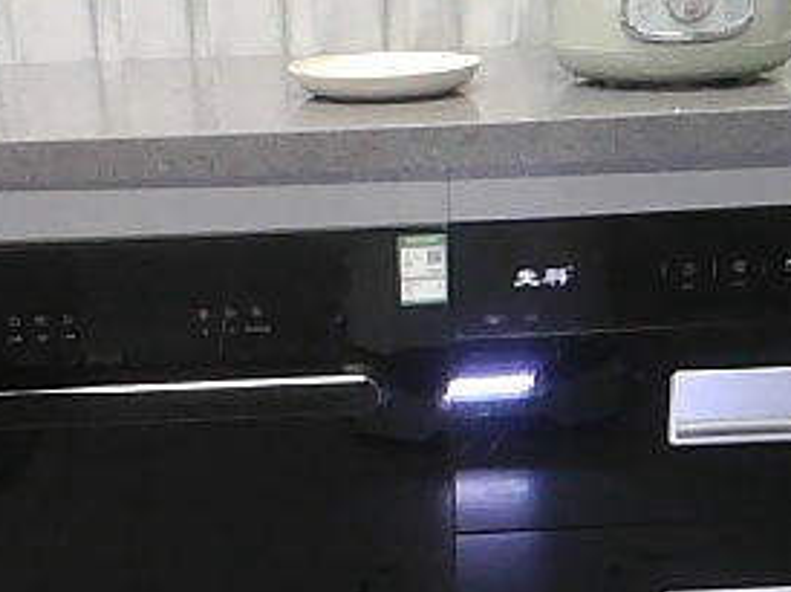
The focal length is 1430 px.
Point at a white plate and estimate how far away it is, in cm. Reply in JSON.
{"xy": [379, 76], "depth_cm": 136.1}
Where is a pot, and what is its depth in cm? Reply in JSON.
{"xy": [648, 10], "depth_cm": 131.8}
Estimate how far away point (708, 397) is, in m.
1.36
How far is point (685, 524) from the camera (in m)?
1.41
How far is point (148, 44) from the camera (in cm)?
181.8
